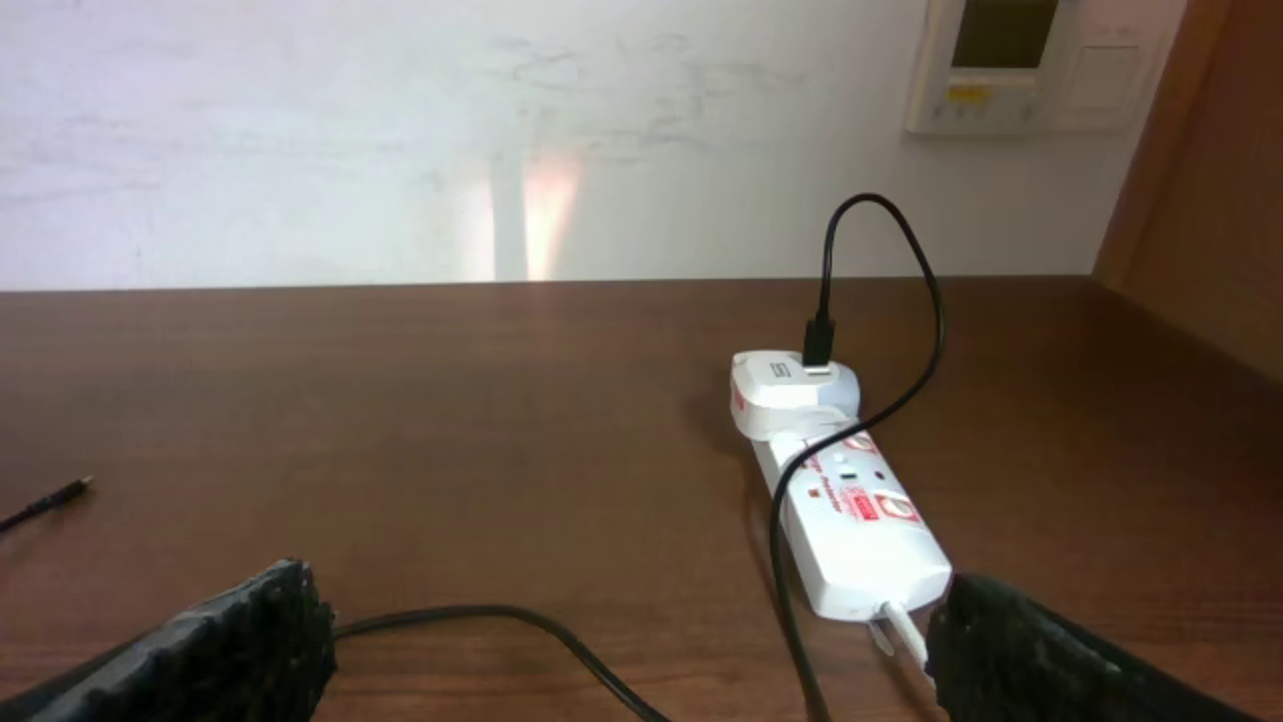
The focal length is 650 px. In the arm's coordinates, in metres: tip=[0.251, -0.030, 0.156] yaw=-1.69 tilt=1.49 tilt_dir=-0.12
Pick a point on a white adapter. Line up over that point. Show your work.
White adapter: at (867, 550)
Spot straight below the gripper: below the image
Gap right in the image ≈ 0.107 m
Gap up in the image ≈ 0.152 m
Image right, in the arm's axes = (cos(yaw), sin(yaw)) = (cos(-1.69), sin(-1.69)) = (-0.119, -0.993)
Image up, in the arm's axes = (-sin(yaw), cos(yaw)) = (0.993, -0.119)
Move = gap right · image right + gap up · image up = 0.107 · (-0.119, -0.993) + 0.152 · (0.993, -0.119) = (0.138, -0.124) m
New position = tip + move = (0.251, -0.030) + (0.138, -0.124) = (0.389, -0.154) m
Length of the move = √(0.138² + (-0.124)²) = 0.186 m
Already lined up (within 0.02 m)? 0.186 ≥ 0.02, so no
